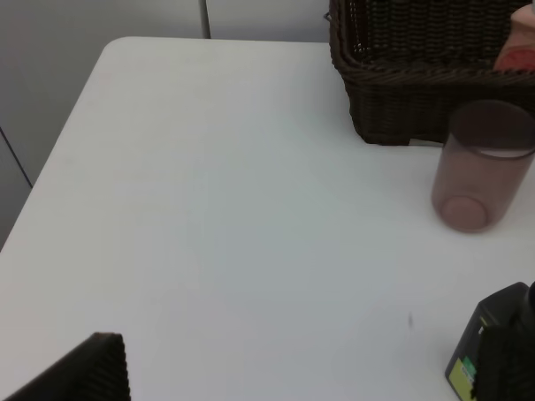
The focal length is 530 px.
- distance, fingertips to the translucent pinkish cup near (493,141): 327 millimetres
